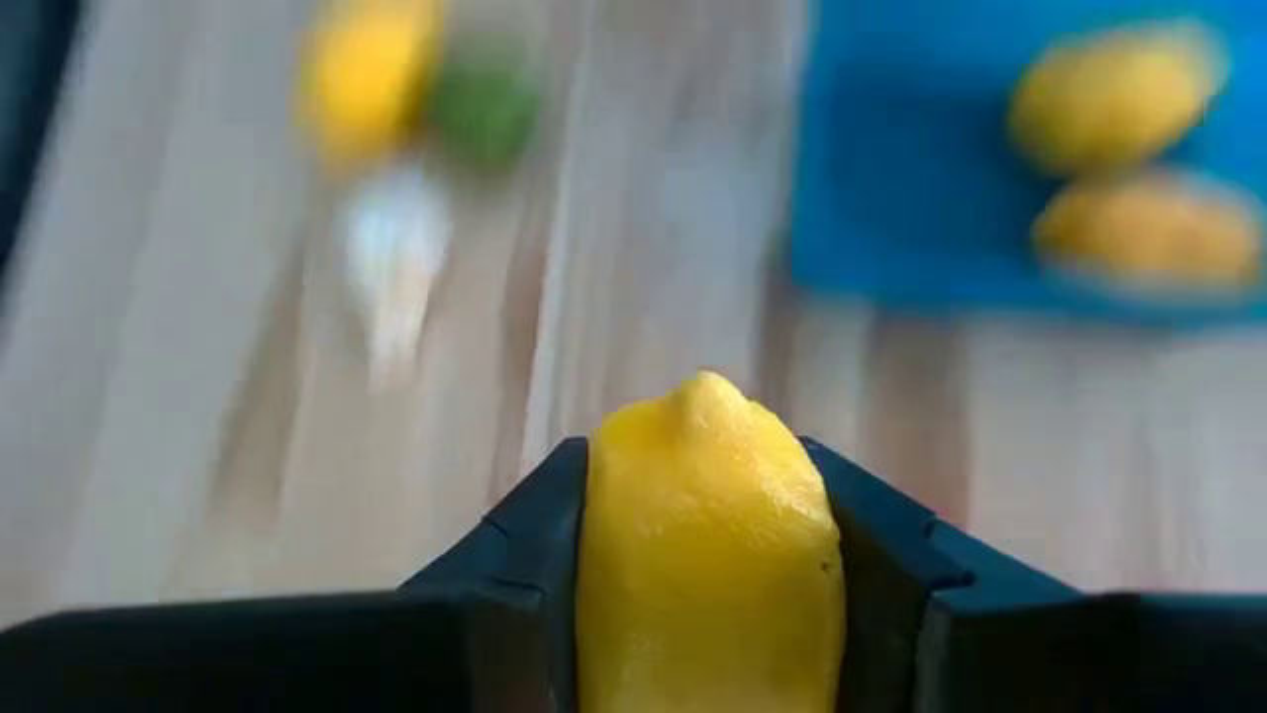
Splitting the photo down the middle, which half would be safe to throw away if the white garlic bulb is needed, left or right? right
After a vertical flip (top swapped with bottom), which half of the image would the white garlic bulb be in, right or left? left
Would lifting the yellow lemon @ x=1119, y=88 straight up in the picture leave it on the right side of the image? yes
